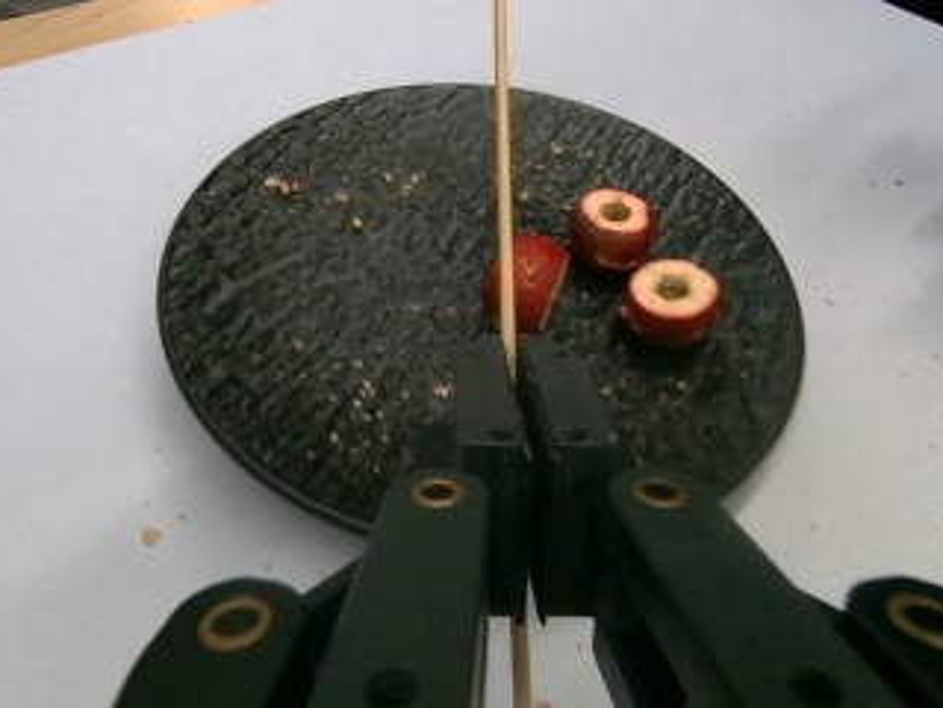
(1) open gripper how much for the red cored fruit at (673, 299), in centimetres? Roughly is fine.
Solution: 3 centimetres.
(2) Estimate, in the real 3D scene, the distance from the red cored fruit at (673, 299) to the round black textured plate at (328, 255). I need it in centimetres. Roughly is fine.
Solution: 12 centimetres.
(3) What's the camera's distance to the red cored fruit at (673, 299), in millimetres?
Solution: 208 millimetres.
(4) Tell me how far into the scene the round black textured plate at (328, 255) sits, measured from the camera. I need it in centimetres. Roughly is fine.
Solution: 22 centimetres.
